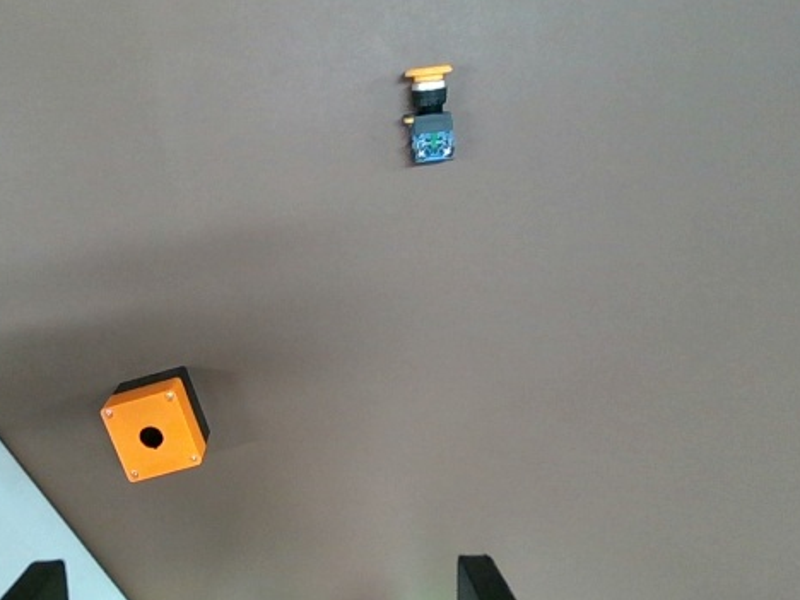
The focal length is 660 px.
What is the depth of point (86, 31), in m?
0.553
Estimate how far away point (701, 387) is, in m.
0.650
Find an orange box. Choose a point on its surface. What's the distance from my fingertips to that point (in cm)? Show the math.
Where the fingertips would meet: at (263, 570), depth ≈ 16.4 cm
Orange box: at (152, 416), depth ≈ 59.1 cm
Ahead = object depth - fingertip depth = 59.1 - 16.4 = 42.7 cm
Right of the fingertips ≈ -12.6 cm
Down from the fingertips ≈ 1.8 cm
Total distance = √(ahead² + right² + down²) = √(42.7² + (-12.6)² + 1.8²) = 44.6 cm
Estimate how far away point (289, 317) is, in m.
0.628
